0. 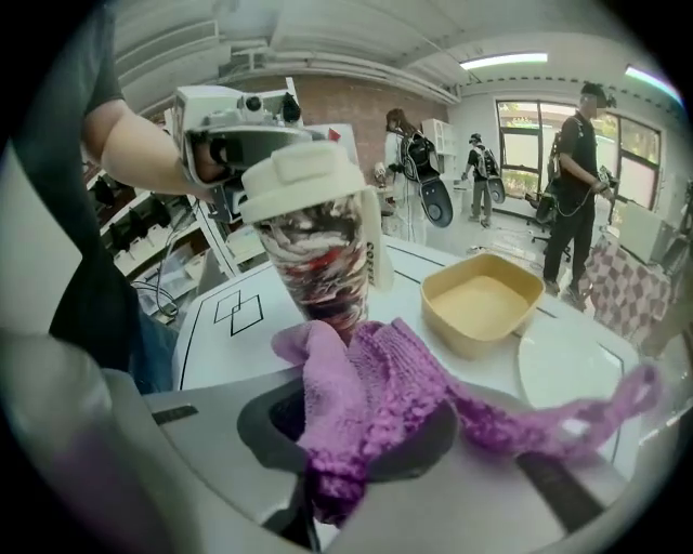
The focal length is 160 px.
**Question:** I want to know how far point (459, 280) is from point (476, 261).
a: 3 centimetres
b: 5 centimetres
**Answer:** b

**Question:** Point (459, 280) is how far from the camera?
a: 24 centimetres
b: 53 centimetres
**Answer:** a

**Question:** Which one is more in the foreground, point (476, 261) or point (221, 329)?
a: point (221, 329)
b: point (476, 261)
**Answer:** b

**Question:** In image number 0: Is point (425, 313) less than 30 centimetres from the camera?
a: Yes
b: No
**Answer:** a

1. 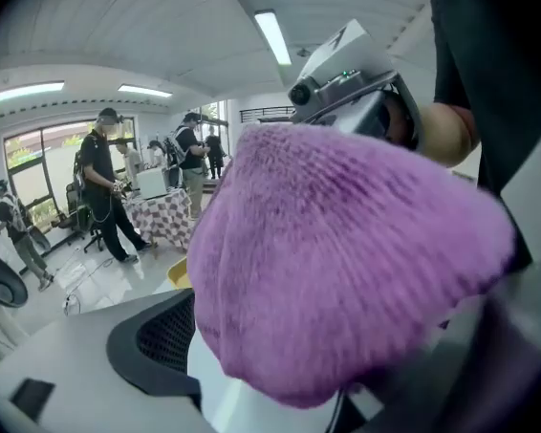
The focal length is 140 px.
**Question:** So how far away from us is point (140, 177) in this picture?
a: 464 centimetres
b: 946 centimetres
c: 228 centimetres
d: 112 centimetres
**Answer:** d

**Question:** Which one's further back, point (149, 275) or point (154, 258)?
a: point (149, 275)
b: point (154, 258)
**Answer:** b

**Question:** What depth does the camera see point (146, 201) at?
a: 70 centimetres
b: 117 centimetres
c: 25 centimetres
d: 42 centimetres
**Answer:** b

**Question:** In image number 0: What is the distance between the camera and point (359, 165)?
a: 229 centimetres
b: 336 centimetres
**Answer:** a

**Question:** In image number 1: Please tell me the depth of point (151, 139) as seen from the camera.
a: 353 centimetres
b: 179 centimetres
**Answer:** a

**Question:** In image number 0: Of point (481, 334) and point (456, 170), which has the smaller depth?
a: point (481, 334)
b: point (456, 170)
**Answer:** a

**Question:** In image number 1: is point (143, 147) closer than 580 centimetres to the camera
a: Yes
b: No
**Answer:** a

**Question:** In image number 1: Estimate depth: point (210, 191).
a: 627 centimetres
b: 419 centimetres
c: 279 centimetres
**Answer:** b

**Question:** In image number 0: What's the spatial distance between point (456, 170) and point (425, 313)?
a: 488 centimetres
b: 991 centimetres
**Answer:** a

